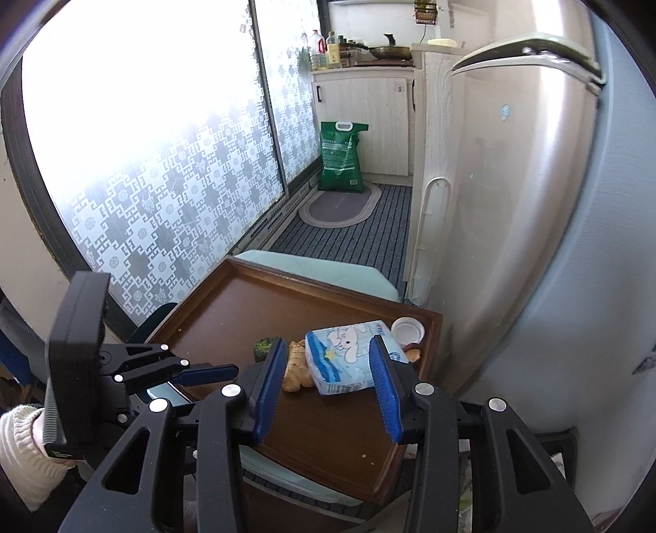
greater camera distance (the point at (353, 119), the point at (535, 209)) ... point at (353, 119)
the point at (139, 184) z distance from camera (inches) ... 18
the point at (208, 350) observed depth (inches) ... 9
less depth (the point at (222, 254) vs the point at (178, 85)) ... point at (178, 85)
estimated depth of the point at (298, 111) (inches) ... 46
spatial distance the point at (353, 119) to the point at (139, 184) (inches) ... 46
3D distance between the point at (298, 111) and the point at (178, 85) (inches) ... 33
